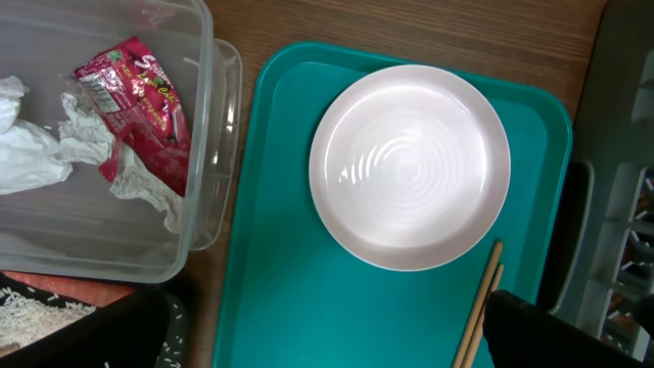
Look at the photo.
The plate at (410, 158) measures 7.4 in across.
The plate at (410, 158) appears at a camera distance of 12.4 in.
